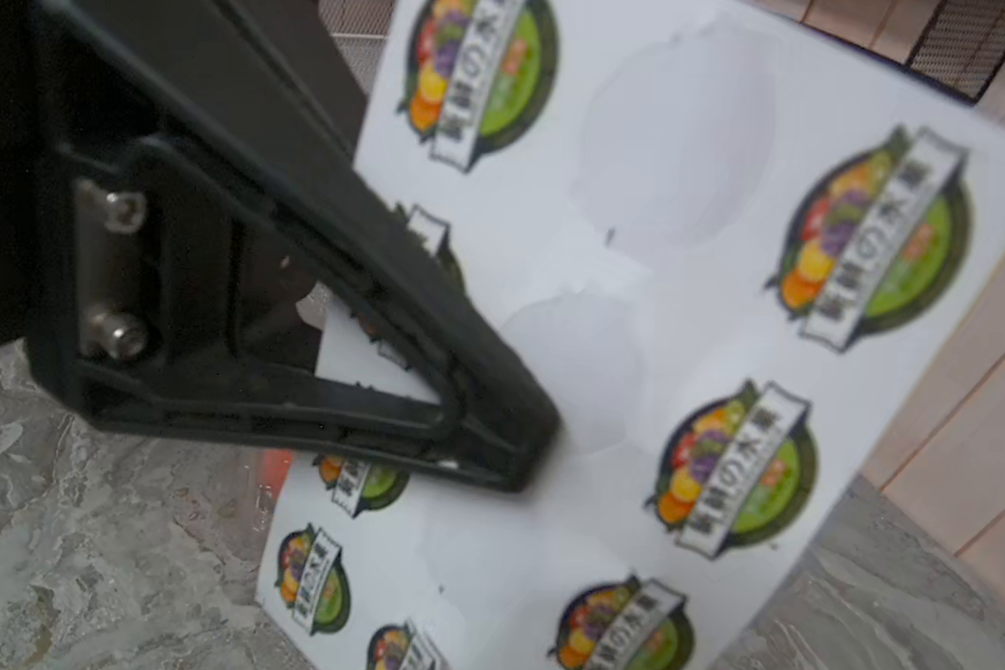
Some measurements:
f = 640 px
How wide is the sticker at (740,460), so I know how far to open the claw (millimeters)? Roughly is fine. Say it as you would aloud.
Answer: twenty-three millimetres
